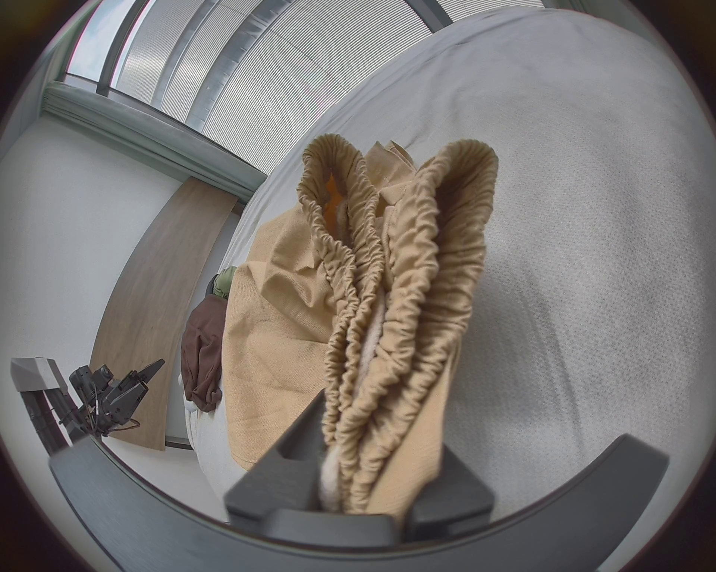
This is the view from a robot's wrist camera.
The distance between the lens and the surface at (263, 119) is 83.2 centimetres.
In this photo, of the surface at (235, 178) and the surface at (294, 378), the more distant one is the surface at (235, 178).
distance from the surface at (475, 379) to the surface at (235, 178) is roughly 146.2 centimetres
Of the surface at (475, 379) and the surface at (471, 135), the one farther from the camera is the surface at (471, 135).
Of the surface at (286, 310) and the surface at (226, 179), the one in front from the camera's view is the surface at (286, 310).
From the surface at (294, 378) to the surface at (286, 310) it is 4.1 centimetres.
Measured in 3D, the distance from the surface at (263, 119) to the surface at (226, 179) is 44.5 centimetres.
